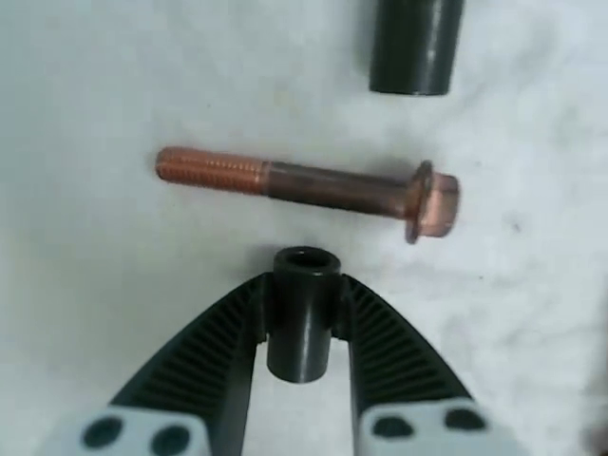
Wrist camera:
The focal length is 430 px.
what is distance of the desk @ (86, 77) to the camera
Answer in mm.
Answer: 124 millimeters
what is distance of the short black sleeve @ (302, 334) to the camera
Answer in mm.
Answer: 125 millimeters
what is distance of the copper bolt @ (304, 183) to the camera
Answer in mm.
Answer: 124 millimeters
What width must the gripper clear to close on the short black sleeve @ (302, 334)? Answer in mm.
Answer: 19 millimeters
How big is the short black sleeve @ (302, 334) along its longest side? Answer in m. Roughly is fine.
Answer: 0.04 meters
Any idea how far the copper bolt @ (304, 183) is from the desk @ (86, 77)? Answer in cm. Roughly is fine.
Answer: 7 centimeters
